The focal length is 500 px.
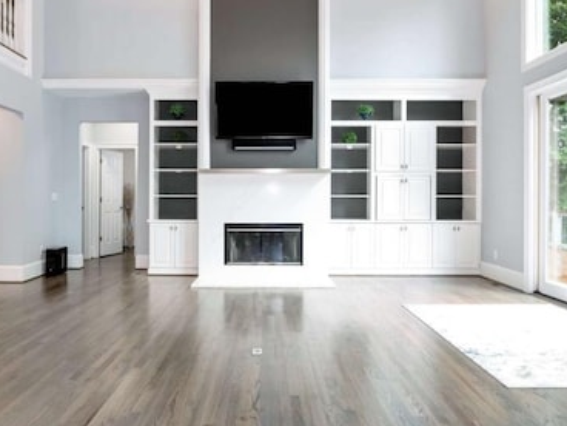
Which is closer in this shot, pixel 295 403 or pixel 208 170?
pixel 295 403

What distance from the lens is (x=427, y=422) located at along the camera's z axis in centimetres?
259

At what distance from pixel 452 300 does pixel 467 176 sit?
2629mm

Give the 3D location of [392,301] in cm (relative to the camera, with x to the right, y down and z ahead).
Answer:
(120, 98, 562)

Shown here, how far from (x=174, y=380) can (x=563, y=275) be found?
4.64 m

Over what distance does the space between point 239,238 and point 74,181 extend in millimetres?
3146

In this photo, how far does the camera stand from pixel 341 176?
7.78 meters

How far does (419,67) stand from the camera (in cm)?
745

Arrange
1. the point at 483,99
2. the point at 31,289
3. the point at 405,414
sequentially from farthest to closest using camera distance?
1. the point at 483,99
2. the point at 31,289
3. the point at 405,414

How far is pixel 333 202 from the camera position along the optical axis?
25.6 feet

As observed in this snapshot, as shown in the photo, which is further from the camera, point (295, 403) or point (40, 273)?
point (40, 273)

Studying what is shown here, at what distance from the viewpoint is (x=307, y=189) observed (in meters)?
6.82

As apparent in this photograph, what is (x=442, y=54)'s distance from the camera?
7.43 metres

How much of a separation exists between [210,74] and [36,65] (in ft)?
8.46

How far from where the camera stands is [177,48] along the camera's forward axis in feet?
23.9

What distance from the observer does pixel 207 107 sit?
6863mm

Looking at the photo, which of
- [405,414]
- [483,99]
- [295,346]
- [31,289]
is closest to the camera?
[405,414]

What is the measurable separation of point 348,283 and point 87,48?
517 cm

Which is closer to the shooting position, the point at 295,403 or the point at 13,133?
the point at 295,403

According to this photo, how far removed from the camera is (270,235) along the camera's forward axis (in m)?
6.89

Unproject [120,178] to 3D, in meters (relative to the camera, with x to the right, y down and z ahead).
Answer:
(-3.50, -0.75, 10.48)

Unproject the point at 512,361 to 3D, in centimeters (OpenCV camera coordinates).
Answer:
(159, 103, 358)

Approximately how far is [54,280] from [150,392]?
461 centimetres
